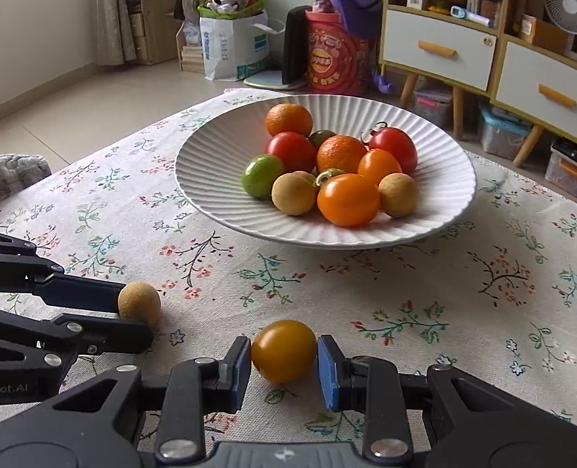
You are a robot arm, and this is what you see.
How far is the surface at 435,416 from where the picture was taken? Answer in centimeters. 7.3 centimeters
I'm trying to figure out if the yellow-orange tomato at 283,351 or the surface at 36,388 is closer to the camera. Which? The surface at 36,388
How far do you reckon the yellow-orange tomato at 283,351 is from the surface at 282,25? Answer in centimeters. 159.0 centimeters
